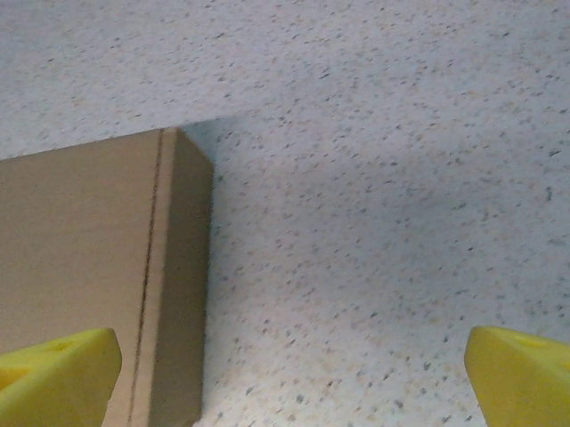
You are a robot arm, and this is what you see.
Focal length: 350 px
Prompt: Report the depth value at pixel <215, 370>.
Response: 20.1 cm

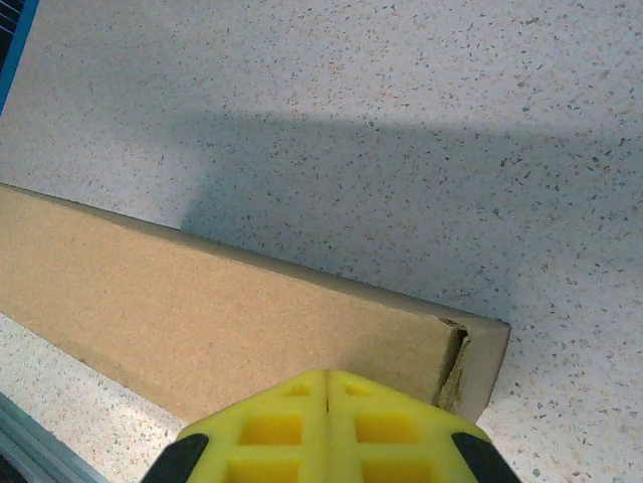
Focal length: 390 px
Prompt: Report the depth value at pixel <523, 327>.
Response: 22.1 cm

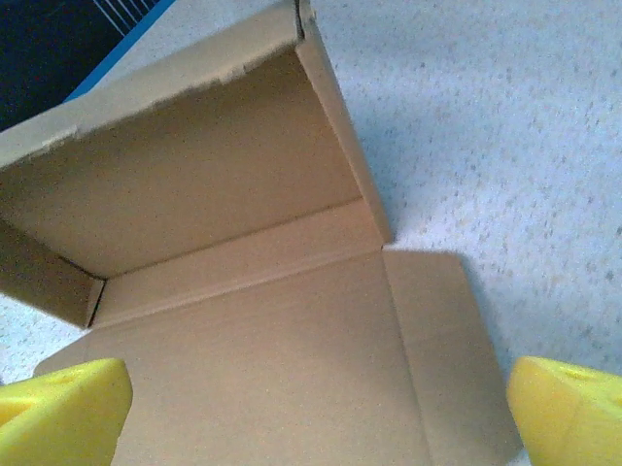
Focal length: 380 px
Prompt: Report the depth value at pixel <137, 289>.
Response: 34.3 cm

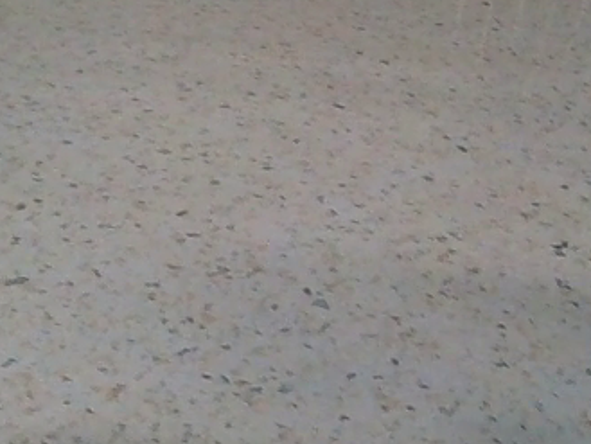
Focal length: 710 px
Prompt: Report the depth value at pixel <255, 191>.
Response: 27.2 cm

